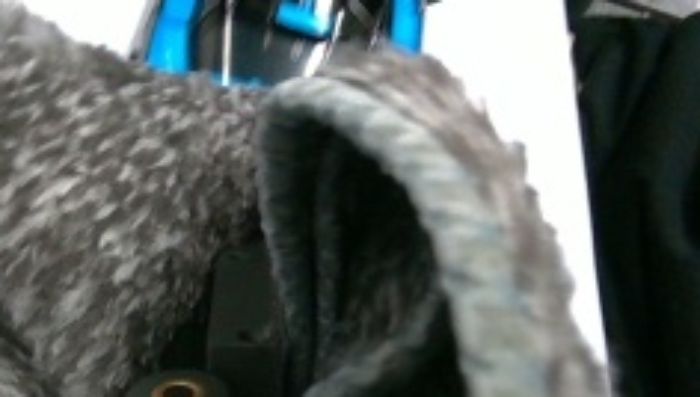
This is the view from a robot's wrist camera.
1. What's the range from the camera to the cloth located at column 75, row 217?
roughly 86 millimeters
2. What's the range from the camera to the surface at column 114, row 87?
roughly 92 millimeters
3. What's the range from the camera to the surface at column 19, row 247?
roughly 84 millimeters
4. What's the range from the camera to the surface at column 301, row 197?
roughly 78 millimeters
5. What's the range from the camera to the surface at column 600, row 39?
roughly 373 millimeters
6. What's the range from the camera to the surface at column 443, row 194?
roughly 65 millimeters
